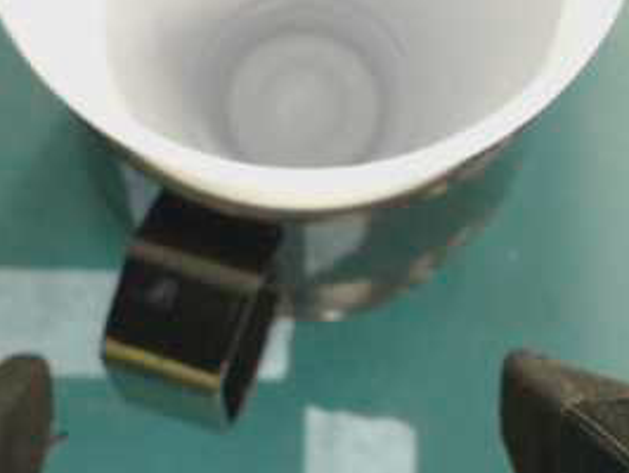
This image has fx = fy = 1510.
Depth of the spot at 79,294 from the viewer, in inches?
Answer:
About 10.0 in from the camera.
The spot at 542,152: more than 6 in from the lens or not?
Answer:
yes
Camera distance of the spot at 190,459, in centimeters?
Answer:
Roughly 24.6 cm.
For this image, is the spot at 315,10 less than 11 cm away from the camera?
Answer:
no
